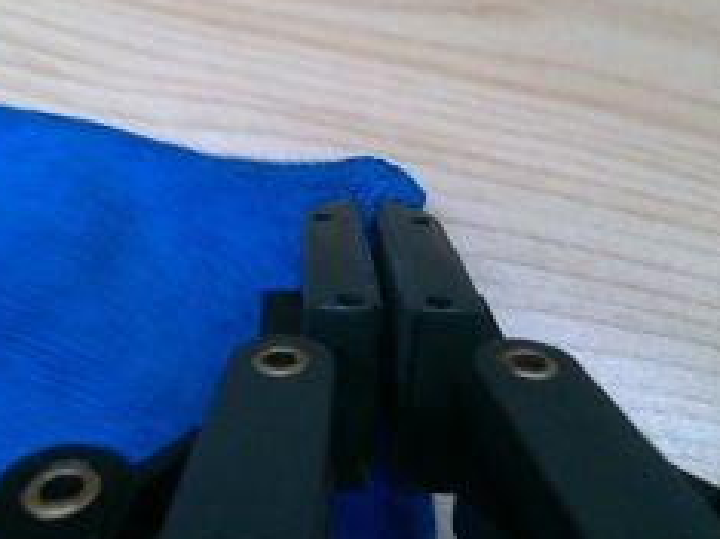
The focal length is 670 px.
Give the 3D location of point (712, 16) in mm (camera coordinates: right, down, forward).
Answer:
(80, -58, 154)

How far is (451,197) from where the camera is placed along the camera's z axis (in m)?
0.13

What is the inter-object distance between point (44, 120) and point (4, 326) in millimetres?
47

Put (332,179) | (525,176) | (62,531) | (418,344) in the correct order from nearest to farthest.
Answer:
(62,531), (418,344), (332,179), (525,176)

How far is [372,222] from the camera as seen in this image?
105 millimetres

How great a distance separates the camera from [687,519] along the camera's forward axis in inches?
2.21

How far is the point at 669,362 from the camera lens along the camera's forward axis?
11.6 centimetres

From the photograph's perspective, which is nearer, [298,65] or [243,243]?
[243,243]

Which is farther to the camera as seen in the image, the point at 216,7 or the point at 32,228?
the point at 216,7

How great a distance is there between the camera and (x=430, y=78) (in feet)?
0.47

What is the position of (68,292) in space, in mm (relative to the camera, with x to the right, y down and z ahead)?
(-49, 4, 109)

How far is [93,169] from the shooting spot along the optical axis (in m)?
0.12

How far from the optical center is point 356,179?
11.0 centimetres

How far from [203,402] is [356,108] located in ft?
0.23

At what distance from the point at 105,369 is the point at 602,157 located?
10.1 centimetres

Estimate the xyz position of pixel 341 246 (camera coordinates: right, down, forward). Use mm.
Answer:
(-3, -3, 92)

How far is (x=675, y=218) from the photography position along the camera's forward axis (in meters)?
0.13

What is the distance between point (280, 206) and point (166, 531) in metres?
0.08

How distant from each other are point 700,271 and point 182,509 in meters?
0.10

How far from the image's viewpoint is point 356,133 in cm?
13.5

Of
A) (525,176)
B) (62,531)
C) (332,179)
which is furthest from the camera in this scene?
(525,176)

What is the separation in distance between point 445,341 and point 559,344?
0.04 m

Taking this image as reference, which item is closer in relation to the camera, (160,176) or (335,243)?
(335,243)
